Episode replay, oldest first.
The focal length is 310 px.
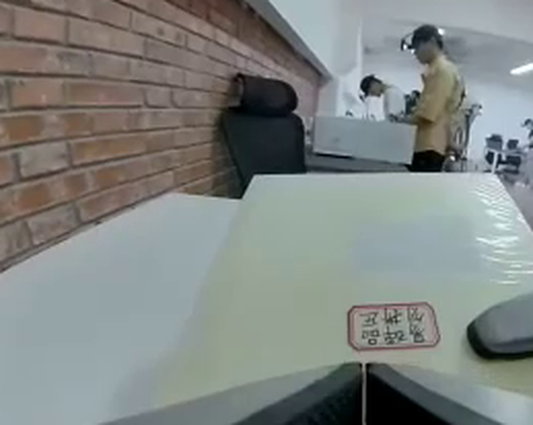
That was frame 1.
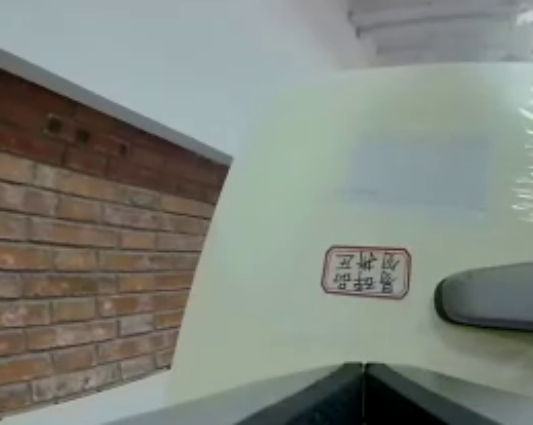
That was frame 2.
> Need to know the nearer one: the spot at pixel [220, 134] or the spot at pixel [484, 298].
The spot at pixel [484, 298], it seems.
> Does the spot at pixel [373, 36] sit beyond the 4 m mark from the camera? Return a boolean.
false
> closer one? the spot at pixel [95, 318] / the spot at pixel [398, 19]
The spot at pixel [95, 318], it seems.
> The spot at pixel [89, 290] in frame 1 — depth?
Somewhere near 0.47 m.
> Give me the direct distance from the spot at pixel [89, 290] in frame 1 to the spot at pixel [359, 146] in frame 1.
Roughly 1.70 m in a straight line.
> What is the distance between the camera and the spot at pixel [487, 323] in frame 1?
0.12 m or so.
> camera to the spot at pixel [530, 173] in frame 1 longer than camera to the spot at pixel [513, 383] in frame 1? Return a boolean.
true
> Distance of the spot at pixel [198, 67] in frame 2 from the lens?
Somewhere near 0.86 m.
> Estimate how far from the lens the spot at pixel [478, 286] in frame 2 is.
The spot at pixel [478, 286] in frame 2 sits about 0.11 m away.
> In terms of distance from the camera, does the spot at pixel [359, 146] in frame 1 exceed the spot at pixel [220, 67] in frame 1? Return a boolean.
true
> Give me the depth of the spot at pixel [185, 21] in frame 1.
Maybe 0.88 m.
